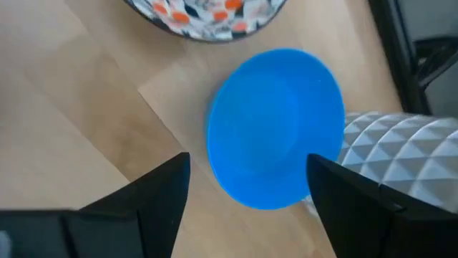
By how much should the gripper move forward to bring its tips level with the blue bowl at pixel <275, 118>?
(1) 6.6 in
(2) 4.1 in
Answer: (2)
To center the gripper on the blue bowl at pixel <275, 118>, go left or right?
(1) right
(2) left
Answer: (1)
